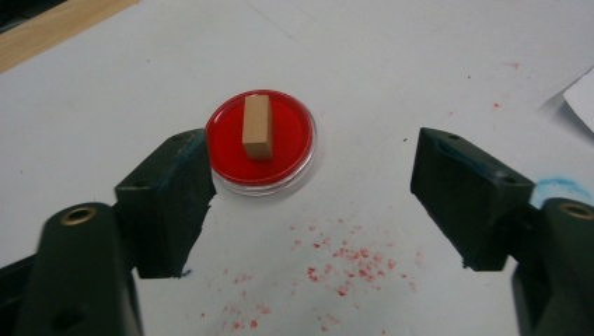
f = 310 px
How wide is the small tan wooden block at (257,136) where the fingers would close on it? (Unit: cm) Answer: 1.6 centimetres
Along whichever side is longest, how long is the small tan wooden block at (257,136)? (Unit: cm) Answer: 4.0 centimetres
